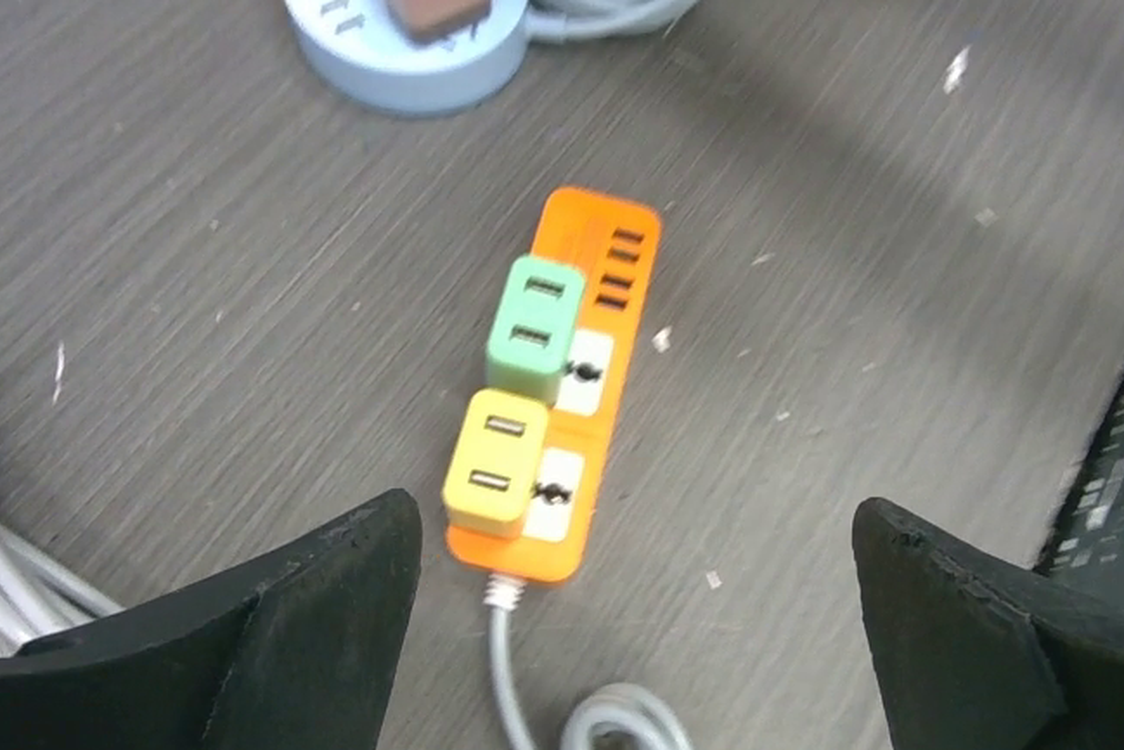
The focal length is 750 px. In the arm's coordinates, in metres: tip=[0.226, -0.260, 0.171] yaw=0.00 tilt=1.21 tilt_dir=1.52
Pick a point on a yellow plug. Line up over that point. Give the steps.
Yellow plug: pixel (503, 433)
Where the gripper would land: (587, 594)
Offset right in the image: about -0.032 m
Offset up in the image: about 0.040 m
Image right, in the arm's axes = (cos(yaw), sin(yaw)) = (cos(0.00), sin(0.00)) = (1.000, 0.000)
Image up, in the arm's axes = (-sin(yaw), cos(yaw)) = (0.000, 1.000)
Move = offset right * image right + offset up * image up = -0.032 * (1.000, 0.000) + 0.040 * (0.000, 1.000) = (-0.032, 0.040) m
Goal = tip + move = (0.226, -0.260) + (-0.032, 0.040) = (0.194, -0.220) m
Distance to move = sqrt((-0.032)^2 + 0.040^2) = 0.051 m
Lined up before the move (within 0.02 m)? 0.051 >= 0.02, so no
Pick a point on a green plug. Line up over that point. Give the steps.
Green plug: pixel (532, 329)
Where the gripper would land: (587, 594)
Offset right in the image: about -0.025 m
Offset up in the image: about 0.075 m
Image right, in the arm's axes = (cos(yaw), sin(yaw)) = (cos(0.00), sin(0.00)) = (1.000, 0.000)
Image up, in the arm's axes = (-sin(yaw), cos(yaw)) = (0.000, 1.000)
Move = offset right * image right + offset up * image up = -0.025 * (1.000, 0.000) + 0.075 * (0.000, 1.000) = (-0.025, 0.075) m
Goal = tip + move = (0.226, -0.260) + (-0.025, 0.075) = (0.201, -0.185) m
Distance to move = sqrt((-0.025)^2 + 0.075^2) = 0.079 m
Lined up before the move (within 0.02 m)? 0.079 >= 0.02, so no
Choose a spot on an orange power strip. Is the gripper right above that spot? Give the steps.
Orange power strip: pixel (600, 232)
Where the gripper would land: (587, 594)
Offset right in the image: about -0.001 m
Offset up in the image: about 0.141 m
Image right, in the arm's axes = (cos(yaw), sin(yaw)) = (cos(0.00), sin(0.00)) = (1.000, 0.000)
Image up, in the arm's axes = (-sin(yaw), cos(yaw)) = (0.000, 1.000)
Move = offset right * image right + offset up * image up = -0.001 * (1.000, 0.000) + 0.141 * (0.000, 1.000) = (-0.001, 0.141) m
Goal = tip + move = (0.226, -0.260) + (-0.001, 0.141) = (0.225, -0.119) m
Distance to move = sqrt((-0.001)^2 + 0.141^2) = 0.141 m
Lined up (within 0.02 m)? 0.141 >= 0.02, so no
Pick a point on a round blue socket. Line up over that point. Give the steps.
Round blue socket: pixel (411, 78)
Where the gripper would land: (587, 594)
Offset right in the image: about -0.084 m
Offset up in the image: about 0.212 m
Image right, in the arm's axes = (cos(yaw), sin(yaw)) = (cos(0.00), sin(0.00)) = (1.000, 0.000)
Image up, in the arm's axes = (-sin(yaw), cos(yaw)) = (0.000, 1.000)
Move = offset right * image right + offset up * image up = -0.084 * (1.000, 0.000) + 0.212 * (0.000, 1.000) = (-0.084, 0.212) m
Goal = tip + move = (0.226, -0.260) + (-0.084, 0.212) = (0.142, -0.048) m
Distance to move = sqrt((-0.084)^2 + 0.212^2) = 0.228 m
Lined up before the move (within 0.02 m)? 0.228 >= 0.02, so no
